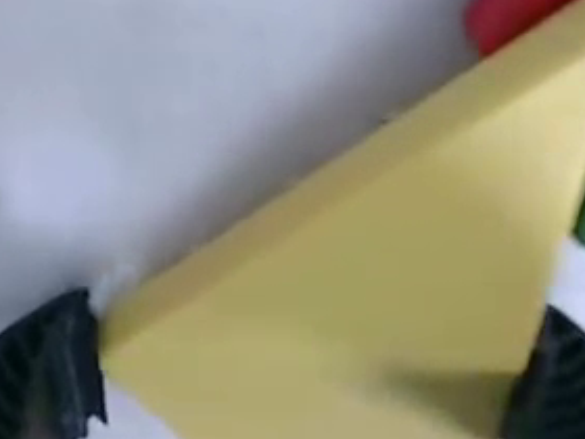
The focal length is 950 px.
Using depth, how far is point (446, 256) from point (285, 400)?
About 3.0 cm
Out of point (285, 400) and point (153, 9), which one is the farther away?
Point (285, 400)
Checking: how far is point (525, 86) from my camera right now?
About 10.4 cm
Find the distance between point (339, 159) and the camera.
About 11.5 cm
